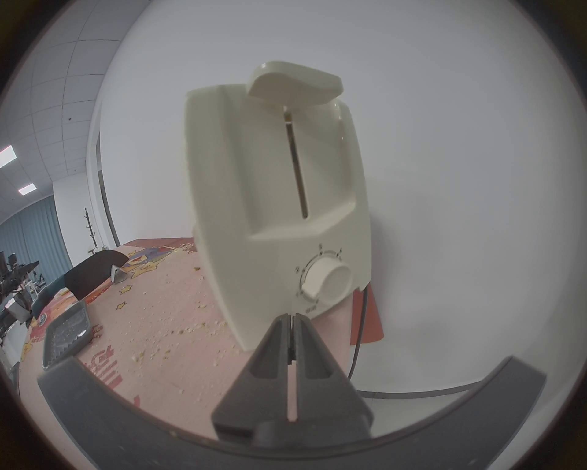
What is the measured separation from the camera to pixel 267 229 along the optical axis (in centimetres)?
8.3

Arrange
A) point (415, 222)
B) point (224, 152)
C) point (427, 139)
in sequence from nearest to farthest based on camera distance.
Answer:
point (224, 152) → point (427, 139) → point (415, 222)

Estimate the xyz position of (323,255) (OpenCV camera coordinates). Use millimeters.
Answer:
(18, 13, 97)

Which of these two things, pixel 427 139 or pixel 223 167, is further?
pixel 427 139

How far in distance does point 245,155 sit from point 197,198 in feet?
0.099

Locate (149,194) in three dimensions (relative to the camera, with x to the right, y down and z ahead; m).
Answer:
(-0.611, -0.172, 0.521)

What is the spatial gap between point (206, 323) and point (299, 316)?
0.093m

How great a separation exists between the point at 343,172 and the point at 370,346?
0.443 metres

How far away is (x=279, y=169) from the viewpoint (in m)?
0.080

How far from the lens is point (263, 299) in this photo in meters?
0.086

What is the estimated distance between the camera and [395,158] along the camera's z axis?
0.674ft

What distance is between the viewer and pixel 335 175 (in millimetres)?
98

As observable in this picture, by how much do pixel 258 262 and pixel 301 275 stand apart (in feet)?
0.090

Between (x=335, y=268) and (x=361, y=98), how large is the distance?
265 mm

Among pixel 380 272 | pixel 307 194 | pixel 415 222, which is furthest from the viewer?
pixel 380 272

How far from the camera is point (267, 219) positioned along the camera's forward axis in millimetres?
81

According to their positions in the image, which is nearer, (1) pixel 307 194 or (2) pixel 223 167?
(2) pixel 223 167

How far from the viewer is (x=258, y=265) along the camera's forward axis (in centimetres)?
8.1

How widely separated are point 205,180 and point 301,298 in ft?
0.276

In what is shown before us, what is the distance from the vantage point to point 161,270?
24.8 cm

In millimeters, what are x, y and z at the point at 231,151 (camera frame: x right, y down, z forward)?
(-29, -39, 67)

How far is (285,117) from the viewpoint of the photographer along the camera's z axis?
0.076m

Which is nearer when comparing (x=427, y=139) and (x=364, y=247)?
(x=364, y=247)
